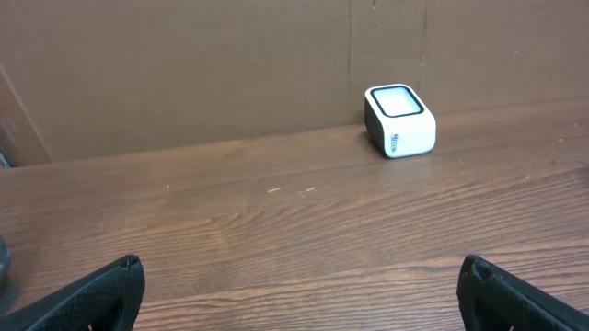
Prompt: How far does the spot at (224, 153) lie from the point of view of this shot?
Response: 0.574 m

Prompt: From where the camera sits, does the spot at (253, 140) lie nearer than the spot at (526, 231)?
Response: no

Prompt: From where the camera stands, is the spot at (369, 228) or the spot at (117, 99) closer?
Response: the spot at (369, 228)

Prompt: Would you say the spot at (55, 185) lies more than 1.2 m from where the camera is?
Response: no

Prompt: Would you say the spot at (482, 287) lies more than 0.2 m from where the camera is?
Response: no

